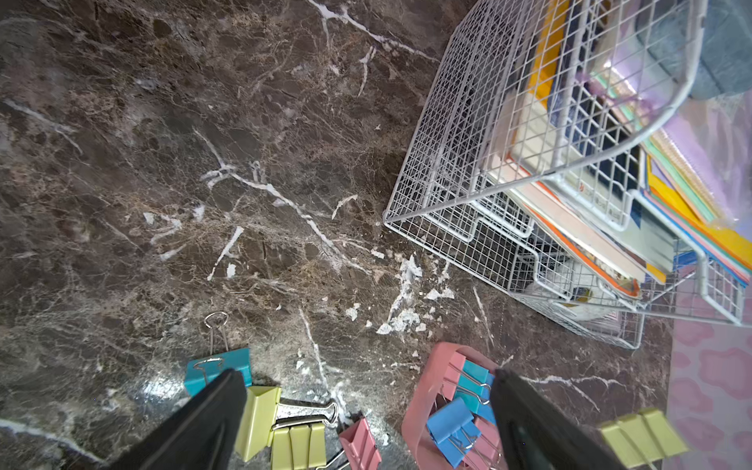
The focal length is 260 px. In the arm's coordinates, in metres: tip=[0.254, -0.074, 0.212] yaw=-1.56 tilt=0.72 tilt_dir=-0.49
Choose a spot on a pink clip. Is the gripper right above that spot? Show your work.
Pink clip: pixel (356, 438)
Spot straight below the gripper: (293, 313)
Offset right in the picture: about 0.067 m
Offset up in the picture: about -0.120 m
Picture right, in the arm's axes = (cos(yaw), sin(yaw)) = (cos(-1.56), sin(-1.56)) = (0.011, -1.000)
Picture up, in the arm's axes = (-sin(yaw), cos(yaw)) = (1.000, 0.011)
Move = offset right * picture right + offset up * picture up = 0.067 * (0.011, -1.000) + (-0.120) * (1.000, 0.011) = (-0.119, -0.068) m
Target = tip + move = (0.254, -0.074) + (-0.119, -0.068) = (0.135, -0.142) m
Distance to move = sqrt((-0.119)^2 + (-0.068)^2) = 0.137 m
Lined up (within 0.02 m)? 0.137 >= 0.02, so no
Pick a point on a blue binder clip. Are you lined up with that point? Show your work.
Blue binder clip: pixel (202, 371)
Spot straight below the gripper: (293, 313)
Offset right in the picture: about -0.076 m
Offset up in the picture: about -0.038 m
Picture right, in the arm's axes = (cos(yaw), sin(yaw)) = (cos(-1.56), sin(-1.56)) = (0.011, -1.000)
Picture up, in the arm's axes = (-sin(yaw), cos(yaw)) = (1.000, 0.011)
Move = offset right * picture right + offset up * picture up = -0.076 * (0.011, -1.000) + (-0.038) * (1.000, 0.011) = (-0.039, 0.076) m
Target = tip + move = (0.254, -0.074) + (-0.039, 0.076) = (0.215, 0.002) m
Distance to move = sqrt((-0.039)^2 + 0.076^2) = 0.085 m
Lined up (within 0.02 m)? 0.085 >= 0.02, so no
